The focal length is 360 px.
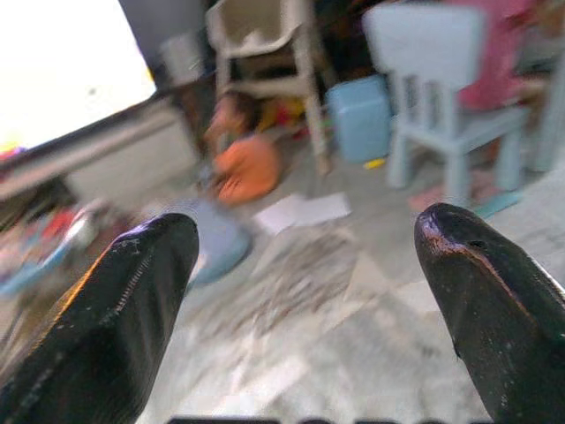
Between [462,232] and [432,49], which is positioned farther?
[432,49]

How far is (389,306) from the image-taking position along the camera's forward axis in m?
0.981

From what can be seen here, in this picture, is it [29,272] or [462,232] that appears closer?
[462,232]

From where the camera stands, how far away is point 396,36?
0.929 m

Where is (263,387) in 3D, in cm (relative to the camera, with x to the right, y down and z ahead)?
(-5.1, 43.6, 89.0)

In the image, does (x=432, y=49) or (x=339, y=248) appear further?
(x=339, y=248)

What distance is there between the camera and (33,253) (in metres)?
1.278

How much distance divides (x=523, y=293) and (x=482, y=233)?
17mm

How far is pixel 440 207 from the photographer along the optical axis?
3.74 inches

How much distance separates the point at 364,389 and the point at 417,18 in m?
0.892

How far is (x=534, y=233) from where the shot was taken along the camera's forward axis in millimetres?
1063

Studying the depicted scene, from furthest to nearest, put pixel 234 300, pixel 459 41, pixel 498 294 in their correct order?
pixel 234 300 → pixel 459 41 → pixel 498 294

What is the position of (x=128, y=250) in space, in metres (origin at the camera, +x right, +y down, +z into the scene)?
(-0.031, 0.008, 0.071)

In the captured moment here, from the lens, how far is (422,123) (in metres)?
1.048

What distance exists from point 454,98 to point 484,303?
3.164ft

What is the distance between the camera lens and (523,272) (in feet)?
0.210

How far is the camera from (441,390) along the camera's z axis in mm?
801

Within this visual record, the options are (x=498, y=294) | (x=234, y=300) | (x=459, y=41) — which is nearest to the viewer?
(x=498, y=294)

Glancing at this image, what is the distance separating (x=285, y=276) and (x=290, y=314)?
0.473 ft

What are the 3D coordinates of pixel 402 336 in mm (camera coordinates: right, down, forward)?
(301, 319, 912)

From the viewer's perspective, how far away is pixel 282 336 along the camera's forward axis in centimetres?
98.3

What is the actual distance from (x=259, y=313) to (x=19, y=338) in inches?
32.41

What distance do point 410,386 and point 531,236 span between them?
1.981 feet
